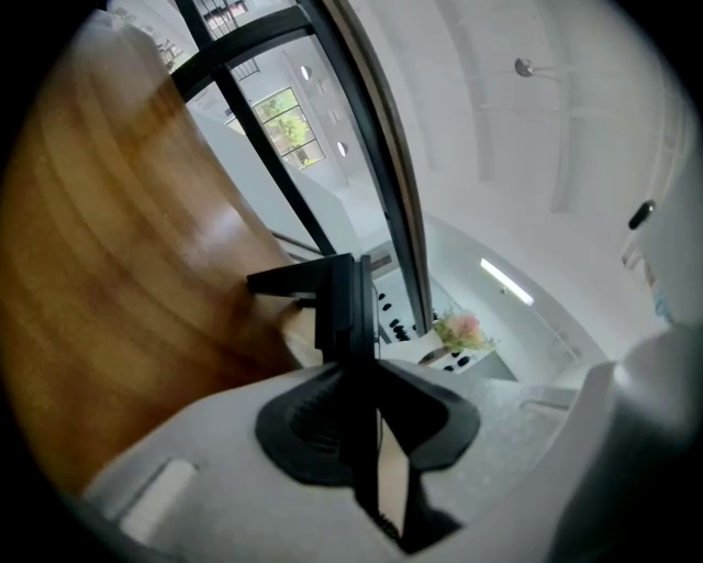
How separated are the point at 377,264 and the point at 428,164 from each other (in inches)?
142.65

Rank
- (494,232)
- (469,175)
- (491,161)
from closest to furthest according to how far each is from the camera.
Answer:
1. (494,232)
2. (491,161)
3. (469,175)

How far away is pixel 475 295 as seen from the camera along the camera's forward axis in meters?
3.337

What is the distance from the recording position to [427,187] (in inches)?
129.34

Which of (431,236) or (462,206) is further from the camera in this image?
(431,236)

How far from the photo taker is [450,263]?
13.094ft

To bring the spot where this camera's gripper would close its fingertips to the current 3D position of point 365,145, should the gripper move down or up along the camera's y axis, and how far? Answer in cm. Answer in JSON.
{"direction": "up", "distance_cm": 30.8}

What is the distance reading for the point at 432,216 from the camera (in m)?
2.527

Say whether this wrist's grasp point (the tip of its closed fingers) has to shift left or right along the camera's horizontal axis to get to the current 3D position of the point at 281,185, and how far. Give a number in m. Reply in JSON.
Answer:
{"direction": "left", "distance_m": 0.143}

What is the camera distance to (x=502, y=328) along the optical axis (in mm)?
2713

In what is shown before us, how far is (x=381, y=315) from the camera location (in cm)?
429.3

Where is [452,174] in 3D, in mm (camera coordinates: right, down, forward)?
(2322, -2631, 3342)

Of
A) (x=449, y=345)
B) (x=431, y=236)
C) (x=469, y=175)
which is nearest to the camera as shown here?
(x=449, y=345)

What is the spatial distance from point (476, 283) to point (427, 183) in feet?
8.548

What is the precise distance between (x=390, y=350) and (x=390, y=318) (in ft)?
12.388

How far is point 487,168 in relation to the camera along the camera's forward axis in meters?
2.431

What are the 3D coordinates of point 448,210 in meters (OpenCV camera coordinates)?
(1.522, -1.180, 2.446)

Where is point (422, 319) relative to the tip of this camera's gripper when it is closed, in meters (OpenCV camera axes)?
(0.288, 0.121, 0.608)

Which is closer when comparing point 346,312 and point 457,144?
point 346,312

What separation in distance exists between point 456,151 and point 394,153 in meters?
4.223

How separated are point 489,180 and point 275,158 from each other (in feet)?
13.495

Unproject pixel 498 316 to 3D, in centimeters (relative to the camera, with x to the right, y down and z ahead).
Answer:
(299.4, 74.6, 287.5)

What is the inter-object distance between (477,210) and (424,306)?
2528 millimetres

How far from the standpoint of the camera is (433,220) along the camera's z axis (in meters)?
2.563

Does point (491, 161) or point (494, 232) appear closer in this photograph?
point (494, 232)

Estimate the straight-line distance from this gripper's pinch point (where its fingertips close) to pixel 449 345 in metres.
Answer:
0.398

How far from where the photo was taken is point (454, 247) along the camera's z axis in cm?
399.9
